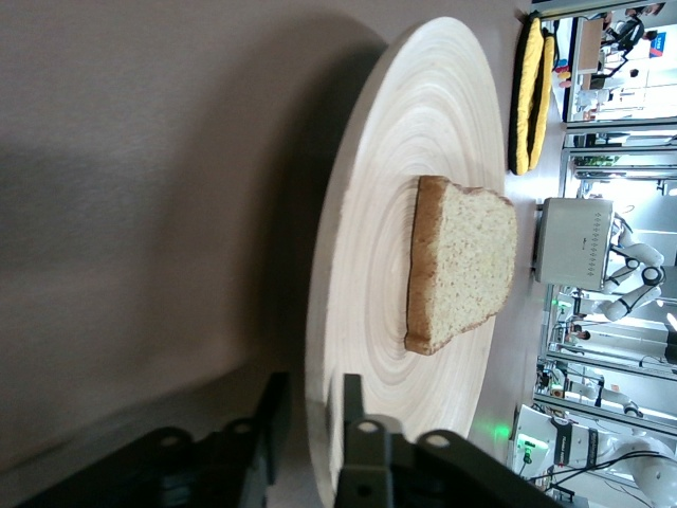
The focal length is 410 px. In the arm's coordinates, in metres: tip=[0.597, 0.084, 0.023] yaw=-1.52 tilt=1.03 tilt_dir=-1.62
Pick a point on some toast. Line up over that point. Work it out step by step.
Toast: at (465, 266)
Going straight down, the gripper lands at: (267, 397)
Offset right in the image ≈ 0.177 m
Offset up in the image ≈ 0.031 m
Image right, in the arm's axes = (cos(yaw), sin(yaw)) = (cos(-1.52), sin(-1.52)) = (0.051, -0.999)
Image up, in the arm's axes = (-sin(yaw), cos(yaw)) = (0.999, 0.051)
Move = offset right × image right + offset up × image up = 0.177 × (0.051, -0.999) + 0.031 × (0.999, 0.051) = (0.040, -0.175) m
Target = tip + move = (0.597, 0.084) + (0.040, -0.175) = (0.637, -0.091) m
Length of the move = √(0.040² + (-0.175)²) = 0.180 m
Already lined up (within 0.02 m)? 0.180 ≥ 0.02, so no
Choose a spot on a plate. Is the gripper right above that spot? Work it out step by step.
Plate: at (423, 127)
Going straight down, the gripper lands at: (267, 397)
Offset right in the image ≈ 0.119 m
Offset up in the image ≈ 0.123 m
Image right, in the arm's axes = (cos(yaw), sin(yaw)) = (cos(-1.52), sin(-1.52)) = (0.051, -0.999)
Image up, in the arm's axes = (-sin(yaw), cos(yaw)) = (0.999, 0.051)
Move = offset right × image right + offset up × image up = 0.119 × (0.051, -0.999) + 0.123 × (0.999, 0.051) = (0.129, -0.113) m
Target = tip + move = (0.597, 0.084) + (0.129, -0.113) = (0.726, -0.029) m
Length of the move = √(0.129² + (-0.113)²) = 0.171 m
Lined up (within 0.02 m)? 0.171 ≥ 0.02, so no
